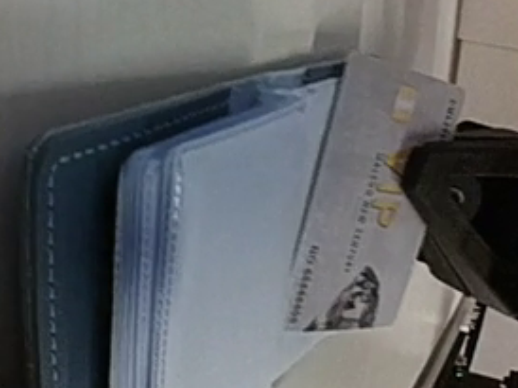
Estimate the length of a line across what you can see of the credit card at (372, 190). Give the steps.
Physical size ≈ 8.5 cm
Edges: (332, 330), (407, 68)
Size in the image = √((407 − 332)² + (330 − 68)²) = 273 px
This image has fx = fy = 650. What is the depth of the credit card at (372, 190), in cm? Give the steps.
Distance = focal length × physical size ÷ size in the image = 650 × 8.5 ÷ 273 = 20.2 cm
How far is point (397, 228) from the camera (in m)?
0.197
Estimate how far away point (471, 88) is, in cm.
37.7
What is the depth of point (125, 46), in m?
0.112
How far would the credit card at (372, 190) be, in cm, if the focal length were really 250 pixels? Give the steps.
Distance = focal length × physical size ÷ size in the image = 250 × 8.5 ÷ 273 = 7.8 cm
